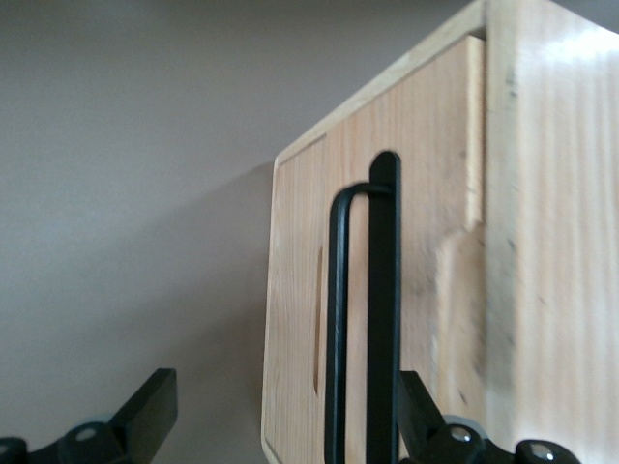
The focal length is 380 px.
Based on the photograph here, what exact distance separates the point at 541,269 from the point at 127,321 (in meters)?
0.376

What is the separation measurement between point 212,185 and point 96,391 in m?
0.243

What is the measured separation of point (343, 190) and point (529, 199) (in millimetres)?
89

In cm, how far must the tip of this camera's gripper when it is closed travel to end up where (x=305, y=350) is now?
17.5

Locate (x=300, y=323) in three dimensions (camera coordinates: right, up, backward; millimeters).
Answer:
(-11, -79, -345)

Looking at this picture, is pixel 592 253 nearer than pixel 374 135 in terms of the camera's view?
Yes

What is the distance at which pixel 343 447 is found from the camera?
198 millimetres

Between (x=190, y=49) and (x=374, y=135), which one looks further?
(x=190, y=49)

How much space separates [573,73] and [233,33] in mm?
394

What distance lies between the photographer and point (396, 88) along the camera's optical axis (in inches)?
8.40

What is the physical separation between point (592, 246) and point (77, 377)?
0.428m

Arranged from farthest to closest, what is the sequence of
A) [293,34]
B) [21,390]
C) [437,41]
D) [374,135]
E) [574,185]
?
[293,34] > [21,390] > [374,135] > [437,41] > [574,185]

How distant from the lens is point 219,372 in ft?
1.378

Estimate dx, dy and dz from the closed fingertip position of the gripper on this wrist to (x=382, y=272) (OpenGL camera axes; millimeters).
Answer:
(49, 34, -34)

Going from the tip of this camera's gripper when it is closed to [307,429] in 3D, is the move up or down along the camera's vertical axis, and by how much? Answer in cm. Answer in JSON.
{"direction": "down", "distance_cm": 10.9}

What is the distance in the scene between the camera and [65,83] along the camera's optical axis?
37.5 centimetres

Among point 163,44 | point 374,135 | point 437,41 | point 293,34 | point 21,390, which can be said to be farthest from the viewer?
point 293,34

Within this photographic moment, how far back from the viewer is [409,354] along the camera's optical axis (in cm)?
18.5

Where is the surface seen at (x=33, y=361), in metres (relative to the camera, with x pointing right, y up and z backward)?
(-0.263, -0.117, -0.352)

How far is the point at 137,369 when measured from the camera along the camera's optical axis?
1.271 ft

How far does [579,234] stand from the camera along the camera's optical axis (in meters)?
0.160

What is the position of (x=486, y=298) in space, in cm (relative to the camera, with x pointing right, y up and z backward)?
(7.2, -2.5, -15.4)

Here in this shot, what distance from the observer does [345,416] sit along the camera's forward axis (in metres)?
0.214

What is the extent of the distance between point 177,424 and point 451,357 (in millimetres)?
344

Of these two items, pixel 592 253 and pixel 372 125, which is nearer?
pixel 592 253

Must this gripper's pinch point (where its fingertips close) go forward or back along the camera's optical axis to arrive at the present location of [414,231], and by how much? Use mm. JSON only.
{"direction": "forward", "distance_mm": 25}

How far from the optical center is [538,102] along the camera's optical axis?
15.0 centimetres
